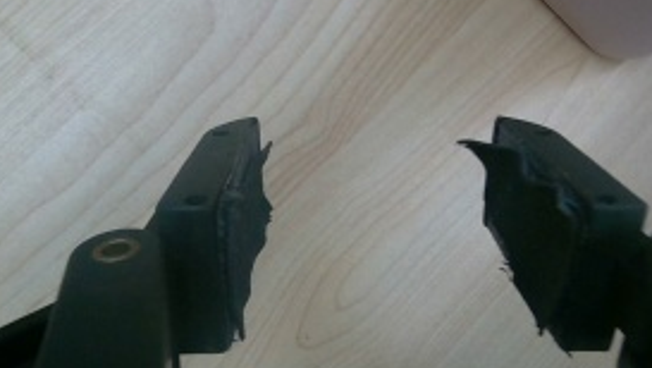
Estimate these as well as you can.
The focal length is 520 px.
How far is point (x=266, y=154) from me, looking through this camera (inches)? A rough figure will do. Answer: Close to 8 inches.
Tell me the distance between point (x=108, y=32) and point (x=333, y=113). Give it in inches. A rough figure will do. Answer: approx 4 inches
What's the distance to point (x=431, y=149) from the camera position (inches)? A rough figure will do. Answer: Close to 9 inches.
